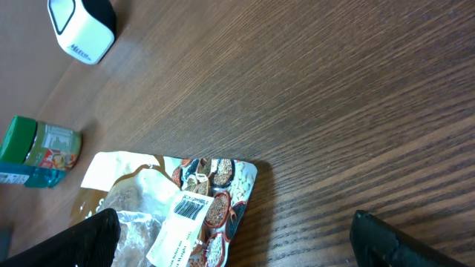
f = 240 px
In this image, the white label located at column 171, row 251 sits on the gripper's left.
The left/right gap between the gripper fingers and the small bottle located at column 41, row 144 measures twenty-seven centimetres to the left.
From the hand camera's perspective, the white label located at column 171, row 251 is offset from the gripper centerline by five centimetres down.
